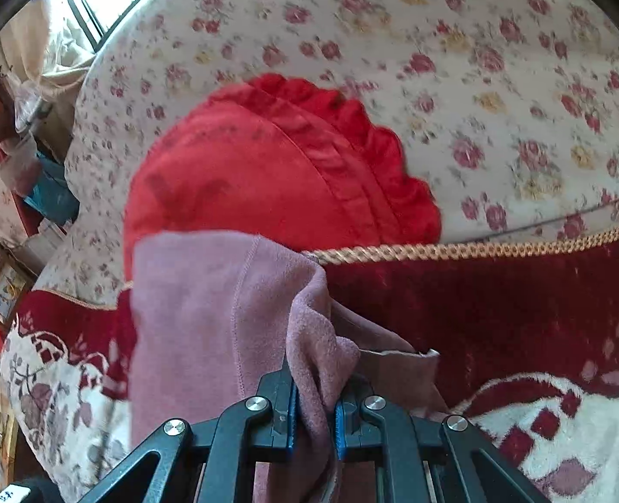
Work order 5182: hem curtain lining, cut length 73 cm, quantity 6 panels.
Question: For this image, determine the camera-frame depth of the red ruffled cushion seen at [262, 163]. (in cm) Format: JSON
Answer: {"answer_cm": 18.4}

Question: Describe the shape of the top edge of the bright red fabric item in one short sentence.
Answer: Its top edge is rounded, like an arch.

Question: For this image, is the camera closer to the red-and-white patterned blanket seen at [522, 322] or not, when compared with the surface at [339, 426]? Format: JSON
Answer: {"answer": false}

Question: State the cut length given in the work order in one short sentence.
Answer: The cut length is 73 cm.

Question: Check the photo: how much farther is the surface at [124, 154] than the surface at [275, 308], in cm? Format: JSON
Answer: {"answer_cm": 28.9}

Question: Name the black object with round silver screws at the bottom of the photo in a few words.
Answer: A robotic gripper

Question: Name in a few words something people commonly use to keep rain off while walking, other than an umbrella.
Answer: A hooded raincoat

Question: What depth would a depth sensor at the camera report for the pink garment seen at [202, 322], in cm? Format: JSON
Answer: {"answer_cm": 14.1}

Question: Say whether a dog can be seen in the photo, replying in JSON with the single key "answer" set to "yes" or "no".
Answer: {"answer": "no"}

